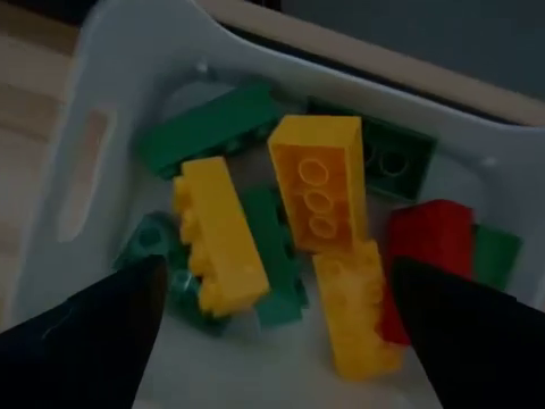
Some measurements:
| width of the green block at (x=225, y=125) | 2.2 centimeters |
| the yellow block at (x=316, y=142) physical width | 3.4 centimeters |
| approx. length of the green block at (x=225, y=125) | 6.4 centimeters |
| the yellow block at (x=316, y=142) estimated length | 5.8 centimeters |
